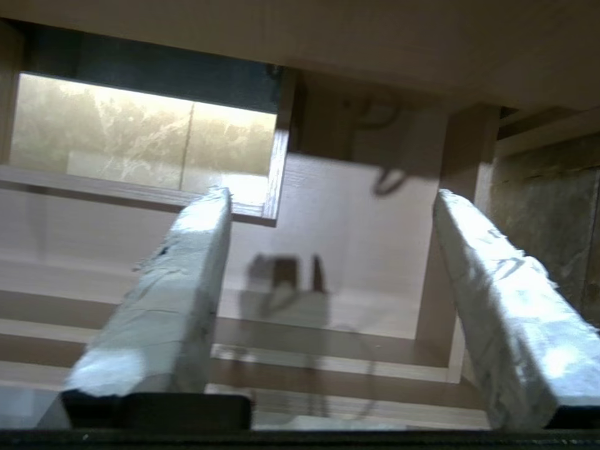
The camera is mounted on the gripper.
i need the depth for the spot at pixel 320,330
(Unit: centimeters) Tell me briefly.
The camera is 55.0 cm from the spot at pixel 320,330.
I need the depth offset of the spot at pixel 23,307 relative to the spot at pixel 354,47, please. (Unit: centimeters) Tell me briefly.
Estimated 15.7 cm.
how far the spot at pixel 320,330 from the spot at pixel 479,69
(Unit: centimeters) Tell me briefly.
approx 37.4 cm
